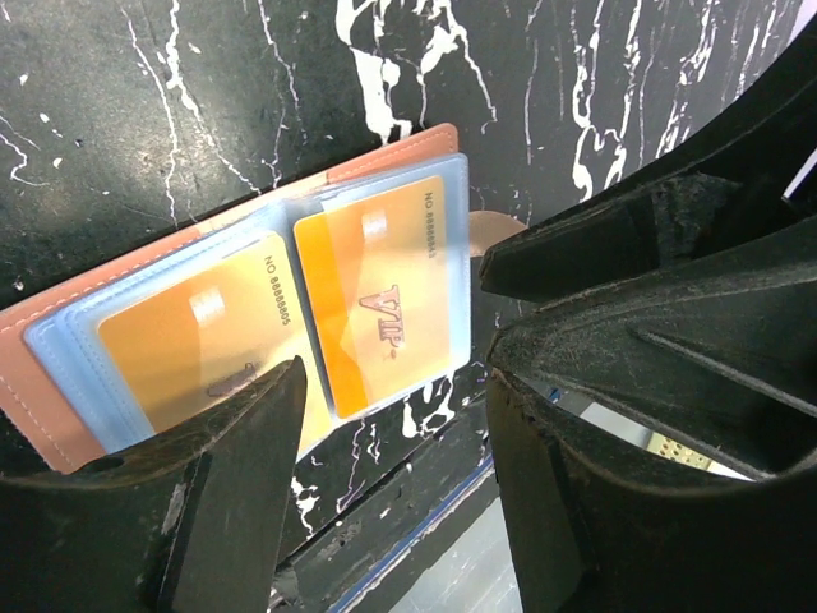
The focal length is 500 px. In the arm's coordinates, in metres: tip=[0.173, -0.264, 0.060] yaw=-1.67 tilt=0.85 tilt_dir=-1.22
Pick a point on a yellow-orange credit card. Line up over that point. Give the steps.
Yellow-orange credit card: pixel (188, 345)
Spot straight below the gripper: (325, 331)
Error right in the picture ≈ -0.045 m
Error up in the picture ≈ 0.016 m, ignoring height (the point only appears below the landing spot because of the viewpoint)
Picture right, in the arm's axes = (cos(yaw), sin(yaw)) = (cos(-1.67), sin(-1.67)) = (-0.099, -0.995)
Picture up, in the arm's axes = (-sin(yaw), cos(yaw)) = (0.995, -0.099)
Move = error right × picture right + error up × picture up = -0.045 × (-0.099, -0.995) + 0.016 × (0.995, -0.099) = (0.020, 0.043) m
Target = tip + move = (0.173, -0.264) + (0.020, 0.043) = (0.193, -0.221) m
Distance to move = √(0.020² + 0.043²) = 0.047 m
Lined up before the move (within 0.02 m)? 0.047 ≥ 0.02, so no
